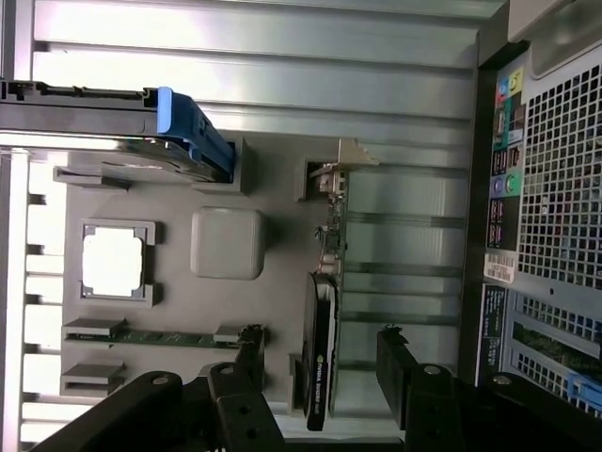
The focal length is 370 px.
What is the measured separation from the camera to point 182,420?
93mm

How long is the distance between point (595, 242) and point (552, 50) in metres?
0.129

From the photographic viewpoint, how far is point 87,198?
28.5 cm

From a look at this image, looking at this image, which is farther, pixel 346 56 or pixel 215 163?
pixel 346 56

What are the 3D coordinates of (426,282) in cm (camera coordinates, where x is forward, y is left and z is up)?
(29.6, -10.1, -4.2)

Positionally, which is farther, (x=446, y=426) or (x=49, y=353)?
(x=49, y=353)

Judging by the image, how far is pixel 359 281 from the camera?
29.6 centimetres

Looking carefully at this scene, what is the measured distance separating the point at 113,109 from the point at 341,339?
23.3cm

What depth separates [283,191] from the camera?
28.8 centimetres

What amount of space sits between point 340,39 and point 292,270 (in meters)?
0.186

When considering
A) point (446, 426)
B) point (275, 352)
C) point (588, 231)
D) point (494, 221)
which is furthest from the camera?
point (275, 352)

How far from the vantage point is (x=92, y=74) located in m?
0.290

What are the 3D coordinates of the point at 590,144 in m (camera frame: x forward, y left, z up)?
(0.187, -0.148, 0.044)

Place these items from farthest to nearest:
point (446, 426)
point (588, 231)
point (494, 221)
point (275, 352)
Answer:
point (275, 352) → point (494, 221) → point (588, 231) → point (446, 426)

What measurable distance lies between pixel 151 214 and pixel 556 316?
288 millimetres

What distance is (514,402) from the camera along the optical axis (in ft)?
0.289

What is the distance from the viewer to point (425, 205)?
29.4 cm

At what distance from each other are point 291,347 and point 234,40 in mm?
246

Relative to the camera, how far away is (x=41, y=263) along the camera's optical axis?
29.5 centimetres

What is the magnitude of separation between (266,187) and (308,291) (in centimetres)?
8.9

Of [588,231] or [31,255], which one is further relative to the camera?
[31,255]

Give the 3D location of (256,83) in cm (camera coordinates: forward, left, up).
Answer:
(29.0, 3.4, 11.6)

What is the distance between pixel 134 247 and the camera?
10.71 inches
